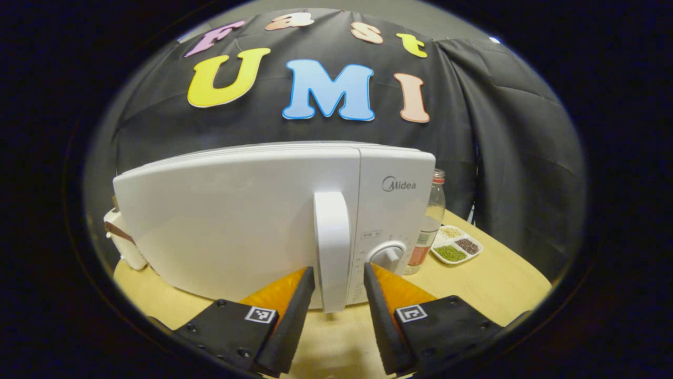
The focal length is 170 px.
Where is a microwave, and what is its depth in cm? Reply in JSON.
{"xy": [236, 221], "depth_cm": 12.0}
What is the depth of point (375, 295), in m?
0.091
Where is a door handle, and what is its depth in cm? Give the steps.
Position in the image: (332, 247)
Opposite edges: (317, 252), (350, 250)
Span in pixels = sqrt((350 - 317)^2 + (252 - 250)^2) = 33 px
Physical span ≈ 2.2 cm
Depth = focal length * physical span / span in pixels = 170 * 2.2 / 33 = 11.3 cm
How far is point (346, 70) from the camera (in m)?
0.529
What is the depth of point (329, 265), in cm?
11.0
